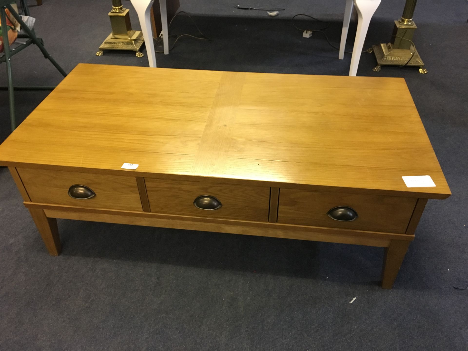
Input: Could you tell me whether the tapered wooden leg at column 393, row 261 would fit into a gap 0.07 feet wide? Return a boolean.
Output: false
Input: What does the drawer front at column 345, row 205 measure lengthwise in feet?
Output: 1.1 feet
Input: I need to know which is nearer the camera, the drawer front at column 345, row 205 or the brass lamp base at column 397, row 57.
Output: the drawer front
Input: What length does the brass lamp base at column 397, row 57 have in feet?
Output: 0.8 feet
